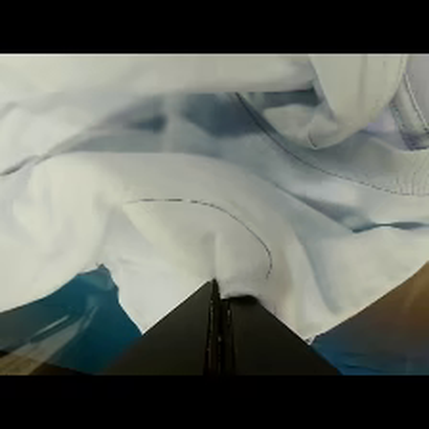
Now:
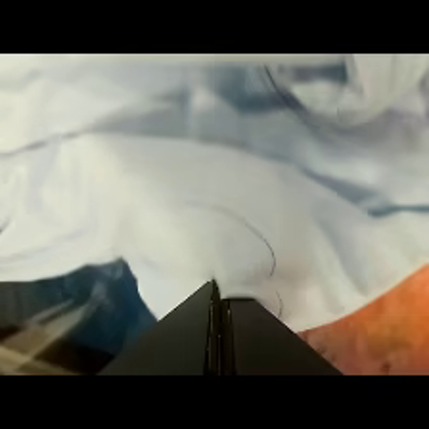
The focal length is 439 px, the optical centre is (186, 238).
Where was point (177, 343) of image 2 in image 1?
on the gripper
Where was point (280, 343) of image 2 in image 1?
on the gripper
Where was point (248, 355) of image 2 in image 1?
on the gripper
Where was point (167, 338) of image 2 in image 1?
on the gripper
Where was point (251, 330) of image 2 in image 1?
on the gripper
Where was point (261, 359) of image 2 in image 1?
on the gripper
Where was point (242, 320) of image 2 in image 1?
on the gripper
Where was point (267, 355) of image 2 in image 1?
on the gripper
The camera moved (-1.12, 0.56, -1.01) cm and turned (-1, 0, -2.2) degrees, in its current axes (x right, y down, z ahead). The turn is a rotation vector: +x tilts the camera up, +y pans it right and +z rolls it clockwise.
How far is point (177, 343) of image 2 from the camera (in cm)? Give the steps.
Same point in image 1: it moves with the camera, so can't triangulate
Estimated depth: about 11.5 cm
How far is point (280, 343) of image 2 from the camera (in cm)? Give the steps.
Same point in image 1: it moves with the camera, so can't triangulate
Estimated depth: about 11.6 cm
